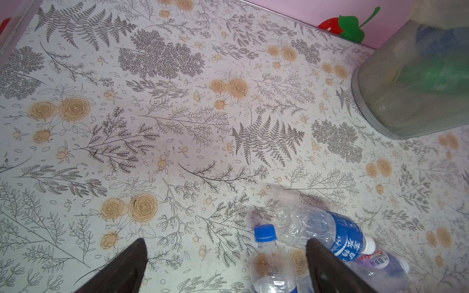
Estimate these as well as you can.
How far is it from the fingertips to the white cap at pixel [370, 245]? Answer in inches. Return JSON.
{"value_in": 11.2}
